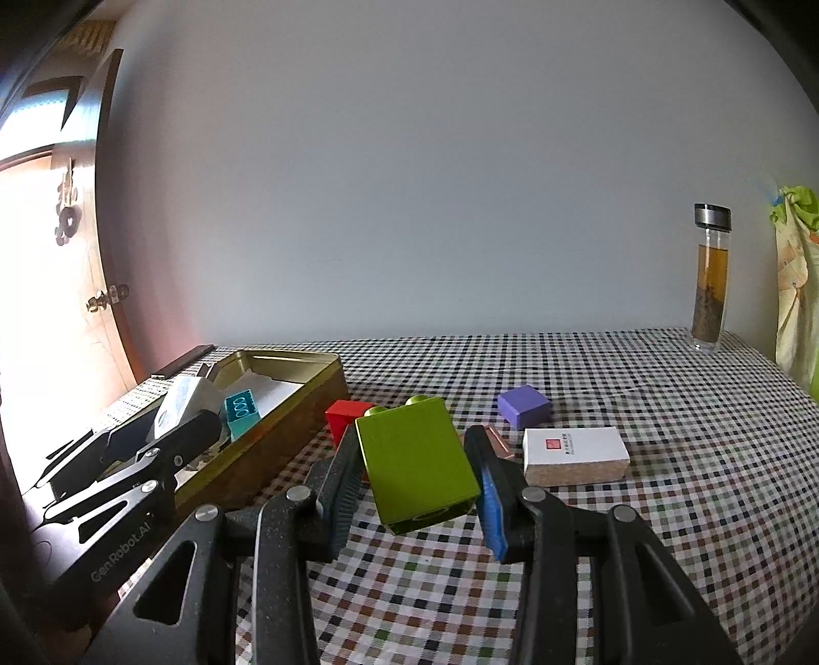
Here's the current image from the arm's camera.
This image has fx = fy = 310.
1. Working rightmost-first in the camera view, which should be grasped before the other, the purple cube @ (525,407) or the red brick @ (343,415)?
the purple cube
2. If this photo were printed on thin paper and viewed from the back against a light, which side would the white box @ (576,453) be on, right or left?
left
3. To stretch a string straight from the camera to one object, which needs the longer string, the red brick @ (343,415) or the green brick @ (415,458)?
the red brick
